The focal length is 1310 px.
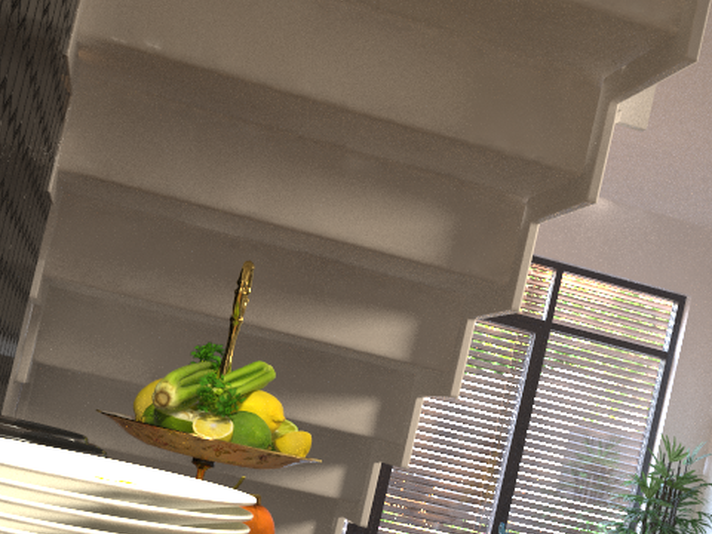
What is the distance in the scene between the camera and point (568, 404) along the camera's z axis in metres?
10.8

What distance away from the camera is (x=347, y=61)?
218 centimetres

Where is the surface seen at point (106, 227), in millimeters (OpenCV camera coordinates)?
(-499, -76, 2666)

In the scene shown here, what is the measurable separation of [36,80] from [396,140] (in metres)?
0.77

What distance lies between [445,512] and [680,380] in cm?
225

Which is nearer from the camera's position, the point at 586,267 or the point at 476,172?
the point at 476,172

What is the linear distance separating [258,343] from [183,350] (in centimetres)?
17

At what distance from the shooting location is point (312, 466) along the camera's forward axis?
3.29 meters

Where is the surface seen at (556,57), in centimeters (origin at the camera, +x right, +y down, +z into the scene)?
(33, -34, 221)

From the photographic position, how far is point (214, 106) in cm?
238

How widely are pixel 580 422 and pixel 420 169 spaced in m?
8.64

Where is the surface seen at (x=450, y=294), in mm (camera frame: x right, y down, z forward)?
(200, 59, 2787)

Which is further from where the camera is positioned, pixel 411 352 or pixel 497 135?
pixel 411 352

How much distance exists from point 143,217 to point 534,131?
0.86m

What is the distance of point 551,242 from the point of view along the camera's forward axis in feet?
35.2

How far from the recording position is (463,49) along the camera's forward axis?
2220 millimetres

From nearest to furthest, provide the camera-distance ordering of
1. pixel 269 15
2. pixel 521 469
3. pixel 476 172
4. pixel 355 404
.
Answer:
pixel 269 15 → pixel 476 172 → pixel 355 404 → pixel 521 469

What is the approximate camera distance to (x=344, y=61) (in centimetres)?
218

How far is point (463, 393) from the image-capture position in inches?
420

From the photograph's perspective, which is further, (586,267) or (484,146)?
(586,267)

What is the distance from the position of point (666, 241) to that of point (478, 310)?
28.1ft

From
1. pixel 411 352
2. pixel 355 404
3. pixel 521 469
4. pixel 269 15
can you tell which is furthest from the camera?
pixel 521 469

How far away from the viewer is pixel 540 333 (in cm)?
1074
